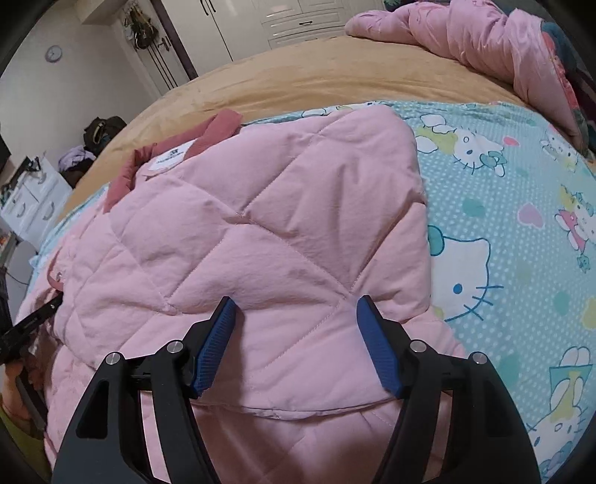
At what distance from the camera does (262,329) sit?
97 millimetres

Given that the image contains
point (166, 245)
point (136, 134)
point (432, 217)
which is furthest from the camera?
point (136, 134)

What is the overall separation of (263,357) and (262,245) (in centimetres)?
5.3

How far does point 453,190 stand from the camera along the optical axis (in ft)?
0.499

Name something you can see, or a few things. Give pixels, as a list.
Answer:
- cartoon-print sheet [514,238]

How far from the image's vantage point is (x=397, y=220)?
0.103 meters

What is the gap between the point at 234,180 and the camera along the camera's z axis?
0.129m

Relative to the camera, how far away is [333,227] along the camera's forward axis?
10.6 cm

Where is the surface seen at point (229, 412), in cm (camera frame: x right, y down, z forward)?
(-3.3, 8.3, 8.7)

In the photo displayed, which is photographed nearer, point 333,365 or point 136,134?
point 333,365

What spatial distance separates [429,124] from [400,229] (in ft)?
0.646

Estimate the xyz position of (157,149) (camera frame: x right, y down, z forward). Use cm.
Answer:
(-22.9, -15.6, 30.0)

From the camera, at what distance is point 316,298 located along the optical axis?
100mm

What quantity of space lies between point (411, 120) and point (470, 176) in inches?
4.19

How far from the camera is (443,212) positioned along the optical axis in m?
0.145

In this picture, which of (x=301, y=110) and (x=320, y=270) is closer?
(x=320, y=270)

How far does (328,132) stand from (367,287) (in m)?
0.099

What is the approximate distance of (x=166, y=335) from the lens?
95mm
